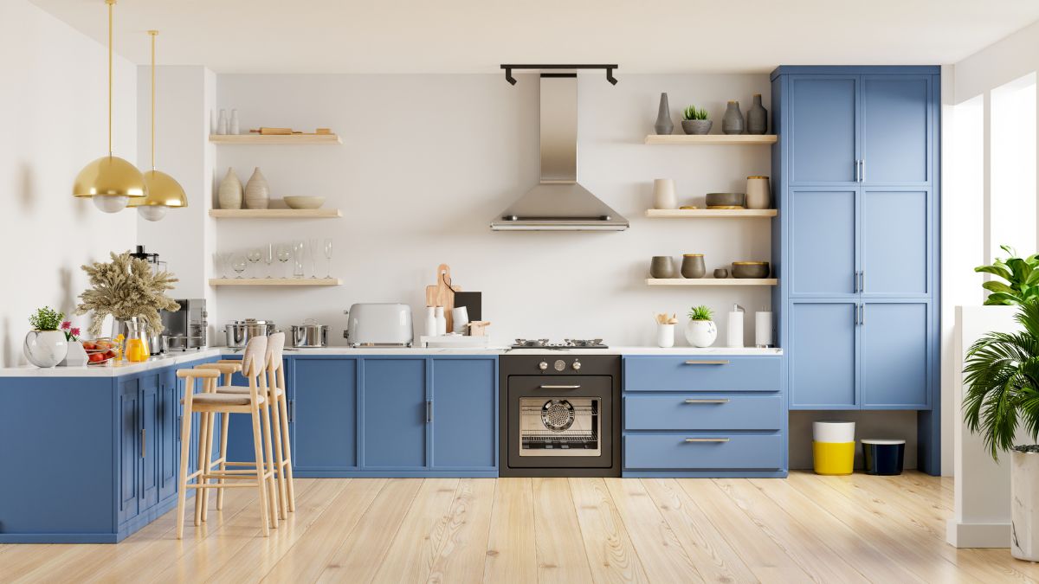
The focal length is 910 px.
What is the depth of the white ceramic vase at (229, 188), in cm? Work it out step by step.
Edge pixels: (230, 167), (229, 209)
Physical size: about 27.4 cm
Apparent size = sqrt((230 - 229)^2 + (209 - 167)^2) = 42 px
Depth = focal length * physical size / apparent size = 910 * 27.4 / 42 = 593.7 cm
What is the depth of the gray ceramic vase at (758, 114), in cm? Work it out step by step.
Edge pixels: (757, 93), (757, 134)
Physical size: about 26.7 cm
Apparent size = 134 - 93 = 41 px
Depth = focal length * physical size / apparent size = 910 * 26.7 / 41 = 592.6 cm
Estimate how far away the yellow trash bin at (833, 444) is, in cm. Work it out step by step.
Edge pixels: (833, 420), (833, 475)
Physical size: about 35.0 cm
Apparent size = 475 - 420 = 55 px
Depth = focal length * physical size / apparent size = 910 * 35.0 / 55 = 579.1 cm
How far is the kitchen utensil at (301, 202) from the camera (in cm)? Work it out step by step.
Edge pixels: (284, 201), (324, 201)
Physical size: about 25.9 cm
Apparent size = 324 - 284 = 40 px
Depth = focal length * physical size / apparent size = 910 * 25.9 / 40 = 589.2 cm
